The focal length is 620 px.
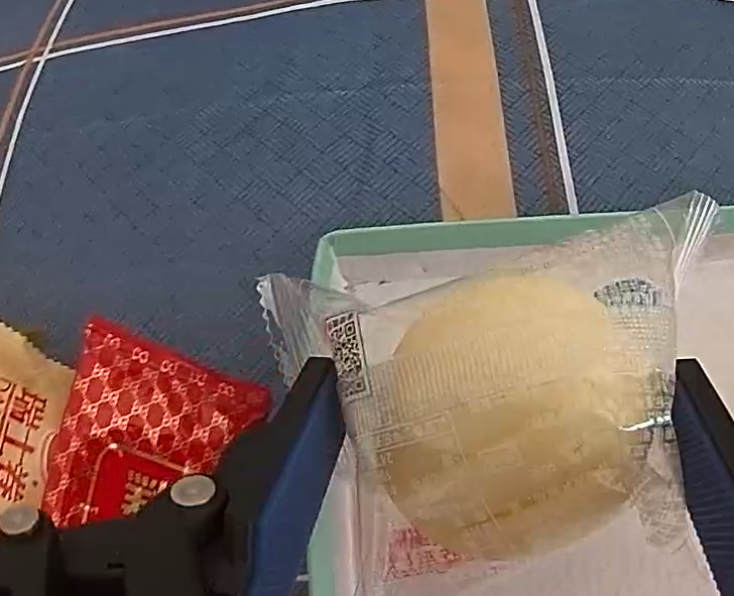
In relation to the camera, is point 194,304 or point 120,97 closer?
point 194,304

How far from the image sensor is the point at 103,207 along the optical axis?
0.227 meters

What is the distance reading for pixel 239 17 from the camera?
10.14 inches

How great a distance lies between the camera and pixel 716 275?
7.30 inches

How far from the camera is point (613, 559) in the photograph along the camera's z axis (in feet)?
0.521

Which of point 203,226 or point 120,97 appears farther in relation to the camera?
point 120,97

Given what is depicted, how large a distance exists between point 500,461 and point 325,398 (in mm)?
33

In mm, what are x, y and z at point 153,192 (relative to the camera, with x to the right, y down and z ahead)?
(-83, -37, 226)

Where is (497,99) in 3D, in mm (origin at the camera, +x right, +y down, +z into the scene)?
(48, -75, 222)

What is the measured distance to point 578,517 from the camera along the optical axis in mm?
107

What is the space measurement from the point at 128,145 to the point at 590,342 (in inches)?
7.94

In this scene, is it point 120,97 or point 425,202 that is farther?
point 120,97

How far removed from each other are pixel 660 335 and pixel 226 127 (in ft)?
0.594

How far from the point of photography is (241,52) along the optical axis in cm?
24.8

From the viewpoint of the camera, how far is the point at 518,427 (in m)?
0.105

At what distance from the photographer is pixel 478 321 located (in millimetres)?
114

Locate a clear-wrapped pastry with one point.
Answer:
[510,407]
